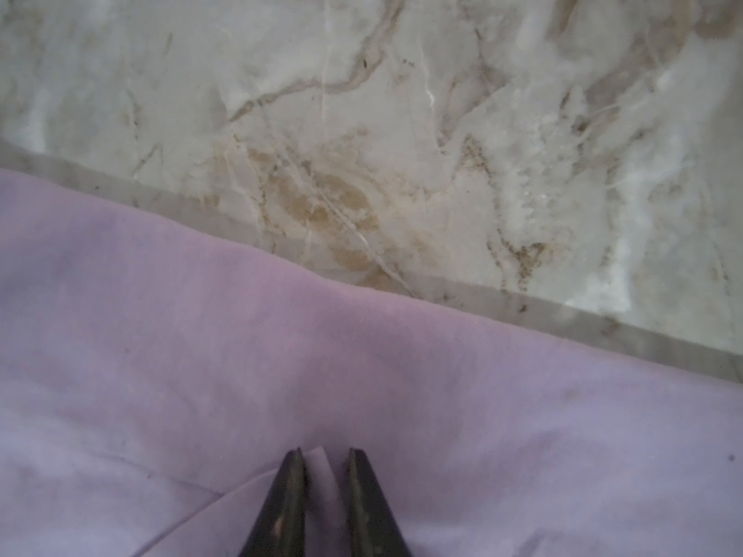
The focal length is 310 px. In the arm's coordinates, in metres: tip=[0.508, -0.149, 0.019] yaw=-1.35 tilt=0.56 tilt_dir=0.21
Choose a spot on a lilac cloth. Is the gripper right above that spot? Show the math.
Lilac cloth: at (118, 360)
Spot straight below the gripper: (325, 472)
Error right in the picture ≈ -0.066 m
Error up in the picture ≈ 0.030 m
Picture right, in the arm's axes = (cos(yaw), sin(yaw)) = (cos(-1.35), sin(-1.35)) = (0.219, -0.976)
Picture up, in the arm's axes = (-sin(yaw), cos(yaw)) = (0.976, 0.219)
Move = error right × picture right + error up × picture up = -0.066 × (0.219, -0.976) + 0.030 × (0.976, 0.219) = (0.015, 0.071) m
Target = tip + move = (0.508, -0.149) + (0.015, 0.071) = (0.523, -0.078) m
Distance to move = √(0.015² + 0.071²) = 0.073 m
Lined up (within 0.02 m)? 0.073 ≥ 0.02, so no
